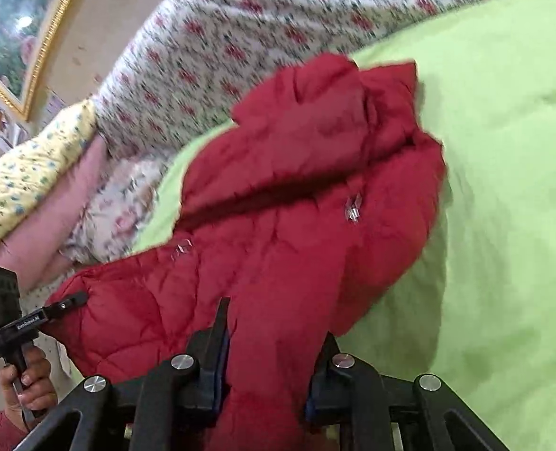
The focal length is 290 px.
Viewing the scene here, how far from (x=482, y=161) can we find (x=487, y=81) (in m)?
0.152

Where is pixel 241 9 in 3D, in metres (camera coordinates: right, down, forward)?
(-0.069, -0.467, 0.499)

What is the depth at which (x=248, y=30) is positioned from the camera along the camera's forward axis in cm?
53.7

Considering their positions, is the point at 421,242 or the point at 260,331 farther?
the point at 421,242

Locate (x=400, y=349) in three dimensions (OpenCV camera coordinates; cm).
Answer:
(8.8, 8.8, 18.2)

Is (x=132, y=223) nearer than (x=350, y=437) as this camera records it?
No

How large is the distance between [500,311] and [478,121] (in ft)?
0.727

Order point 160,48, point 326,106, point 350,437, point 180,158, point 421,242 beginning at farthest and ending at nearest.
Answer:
point 180,158 → point 160,48 → point 326,106 → point 421,242 → point 350,437

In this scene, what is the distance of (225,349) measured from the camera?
0.293ft

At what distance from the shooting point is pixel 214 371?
0.077 metres

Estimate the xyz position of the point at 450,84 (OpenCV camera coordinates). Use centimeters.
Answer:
(24.3, -19.5, 32.1)

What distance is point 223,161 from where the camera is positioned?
45.5cm

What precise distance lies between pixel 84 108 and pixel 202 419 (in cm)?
109.0

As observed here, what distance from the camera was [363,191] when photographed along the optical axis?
28.8cm

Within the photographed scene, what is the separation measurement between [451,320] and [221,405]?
16.8cm

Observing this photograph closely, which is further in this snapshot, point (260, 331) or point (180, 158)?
point (180, 158)

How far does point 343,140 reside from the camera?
12.39 inches

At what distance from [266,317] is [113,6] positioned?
113.4 centimetres

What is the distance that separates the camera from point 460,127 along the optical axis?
274mm

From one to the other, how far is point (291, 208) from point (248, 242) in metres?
0.071

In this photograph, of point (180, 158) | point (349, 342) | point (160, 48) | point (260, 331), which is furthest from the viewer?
point (180, 158)

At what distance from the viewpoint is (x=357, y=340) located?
21.1 centimetres

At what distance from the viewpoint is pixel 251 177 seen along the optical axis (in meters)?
0.383
